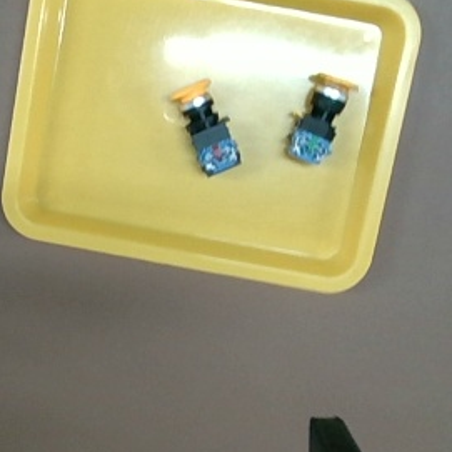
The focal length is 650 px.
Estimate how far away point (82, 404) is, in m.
0.625
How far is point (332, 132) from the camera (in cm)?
55.6
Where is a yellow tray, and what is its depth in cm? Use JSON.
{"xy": [130, 22], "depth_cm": 57.7}
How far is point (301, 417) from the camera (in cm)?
61.4
